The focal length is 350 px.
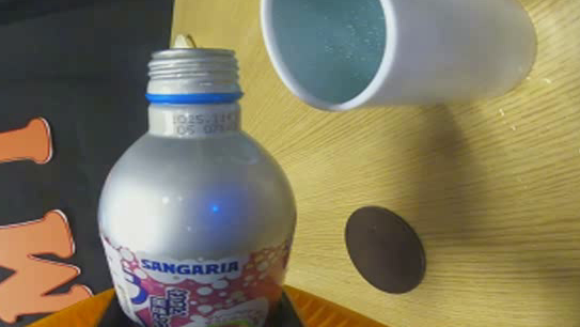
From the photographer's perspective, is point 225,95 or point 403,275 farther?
point 403,275

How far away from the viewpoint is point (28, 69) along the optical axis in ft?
1.90

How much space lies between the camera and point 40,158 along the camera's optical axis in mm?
580

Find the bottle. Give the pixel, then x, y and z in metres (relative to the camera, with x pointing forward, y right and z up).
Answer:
[196,231], at (0.086, -0.024, -0.020)

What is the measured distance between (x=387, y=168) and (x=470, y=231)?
7.0cm

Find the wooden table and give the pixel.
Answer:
[563,199]

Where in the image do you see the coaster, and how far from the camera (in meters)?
(385,249), 0.232 meters

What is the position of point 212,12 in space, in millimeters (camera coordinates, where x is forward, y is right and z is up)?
(390, -85, 216)

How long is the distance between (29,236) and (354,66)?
723 mm

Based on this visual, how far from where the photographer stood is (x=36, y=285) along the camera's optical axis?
0.54 metres

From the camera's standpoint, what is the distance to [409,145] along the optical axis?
189 millimetres

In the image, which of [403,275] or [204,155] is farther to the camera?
[403,275]

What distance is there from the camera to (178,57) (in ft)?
0.29

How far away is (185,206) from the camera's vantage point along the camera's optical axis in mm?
86

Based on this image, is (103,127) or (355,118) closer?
(355,118)

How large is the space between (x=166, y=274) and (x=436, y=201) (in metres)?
0.15

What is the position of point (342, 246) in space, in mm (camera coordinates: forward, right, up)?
(286, 47, -78)

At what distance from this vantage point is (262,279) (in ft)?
0.34

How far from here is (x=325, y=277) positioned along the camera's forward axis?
329 mm

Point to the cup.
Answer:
(404,28)

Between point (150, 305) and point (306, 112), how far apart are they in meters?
0.22
